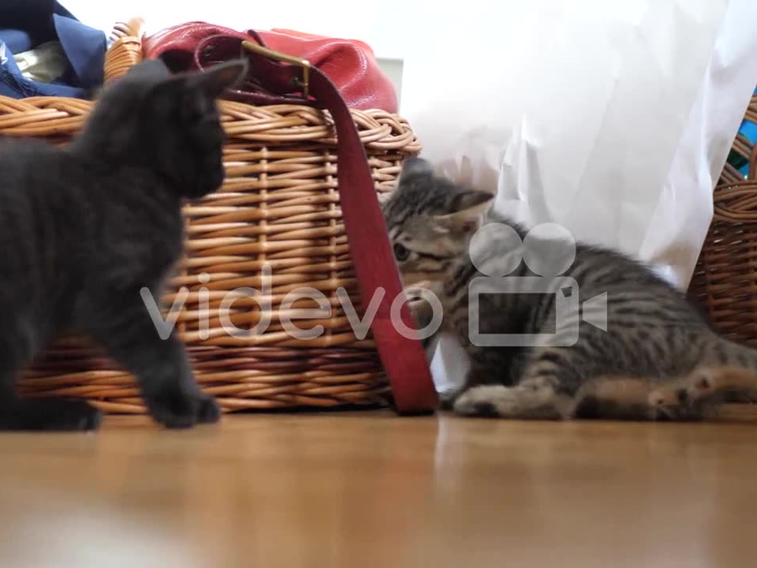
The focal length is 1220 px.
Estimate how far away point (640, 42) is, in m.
0.88
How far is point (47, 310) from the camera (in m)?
0.66
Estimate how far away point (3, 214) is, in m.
0.64
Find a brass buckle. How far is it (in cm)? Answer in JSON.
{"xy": [284, 60], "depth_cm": 75.4}
